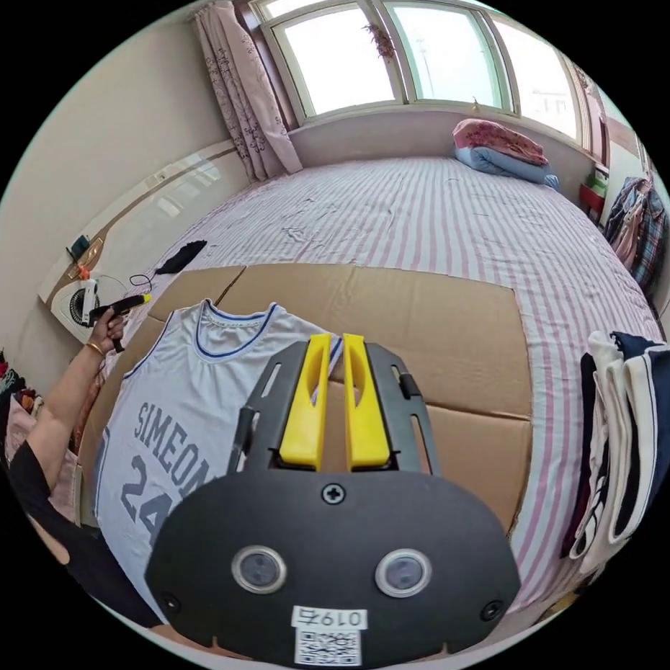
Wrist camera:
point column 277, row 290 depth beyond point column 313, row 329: 9.0 cm
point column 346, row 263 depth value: 44.7 cm
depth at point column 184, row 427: 26.8 cm
